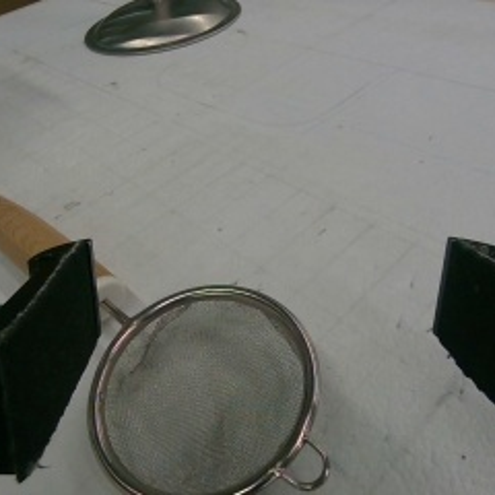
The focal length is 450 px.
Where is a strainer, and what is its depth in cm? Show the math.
Position in the image: (203, 392)
Edge pixels: (92, 395), (317, 386)
Size in the image = √((317 - 92)² + (395 - 386)²) = 225 px
Actual size ≈ 7.0 cm
Depth = focal length × actual size / size in the image = 450 × 7.0 / 225 = 14.0 cm
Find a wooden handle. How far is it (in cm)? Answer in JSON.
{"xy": [21, 234], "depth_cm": 19.4}
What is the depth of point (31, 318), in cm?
7.1
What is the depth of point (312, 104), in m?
0.267
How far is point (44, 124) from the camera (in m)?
0.305
